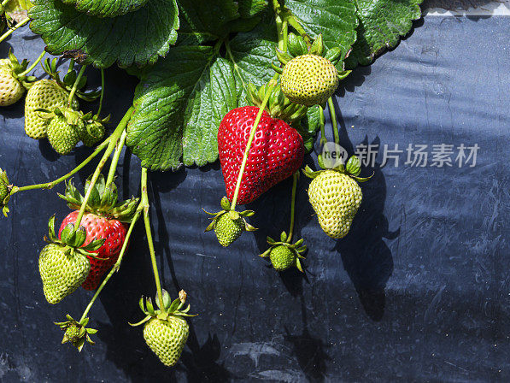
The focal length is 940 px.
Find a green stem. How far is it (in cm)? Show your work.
Location: (150, 238)
Endpoints: (142, 167), (161, 311)
Size in pixels = sqrt((161 - 142)^2 + (311 - 167)^2) = 145 px
Physical size ≈ 6.5 cm
Distance from the camera = focal length * physical size / size in pixels = 940 * 6.5 / 145 = 42.1 cm
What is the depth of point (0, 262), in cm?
47.0
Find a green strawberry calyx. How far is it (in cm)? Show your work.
Location: (101, 200)
Endpoints: (59, 193), (136, 209)
Size in pixels = sqrt((136 - 59)^2 + (209 - 193)^2) = 79 px
Physical size ≈ 3.5 cm
Distance from the camera = focal length * physical size / size in pixels = 940 * 3.5 / 79 = 41.6 cm
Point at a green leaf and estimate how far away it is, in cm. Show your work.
Location: (195, 97)
Endpoints: (135, 154), (273, 26)
Size in pixels = sqrt((273 - 135)^2 + (154 - 26)^2) = 188 px
Physical size ≈ 8.8 cm
Distance from the camera = focal length * physical size / size in pixels = 940 * 8.8 / 188 = 44.0 cm
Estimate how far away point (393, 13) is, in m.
0.443
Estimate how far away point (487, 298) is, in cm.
43.8
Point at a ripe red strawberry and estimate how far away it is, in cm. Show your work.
Location: (262, 153)
Endpoints: (255, 106), (257, 197)
Size in pixels = sqrt((257 - 255)^2 + (197 - 106)^2) = 91 px
Physical size ≈ 3.9 cm
Distance from the camera = focal length * physical size / size in pixels = 940 * 3.9 / 91 = 40.3 cm
